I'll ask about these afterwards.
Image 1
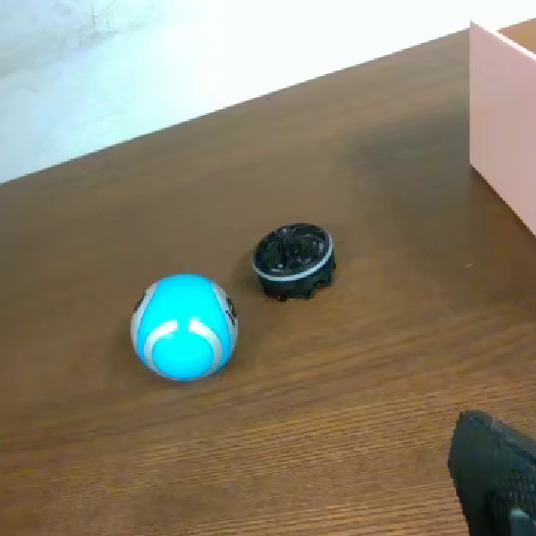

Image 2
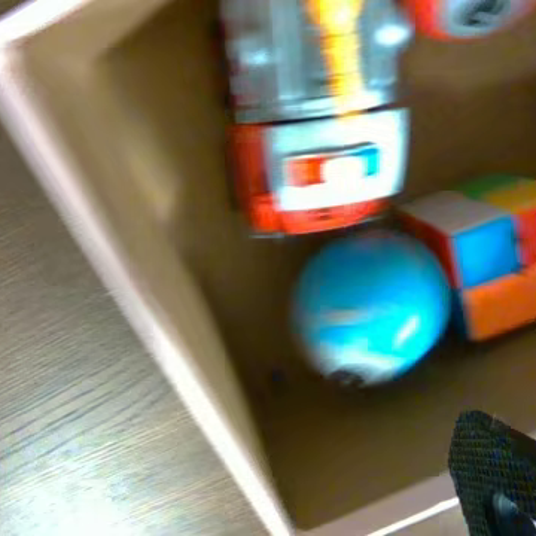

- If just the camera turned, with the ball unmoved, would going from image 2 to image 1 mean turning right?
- yes
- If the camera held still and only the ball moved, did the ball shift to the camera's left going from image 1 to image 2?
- no
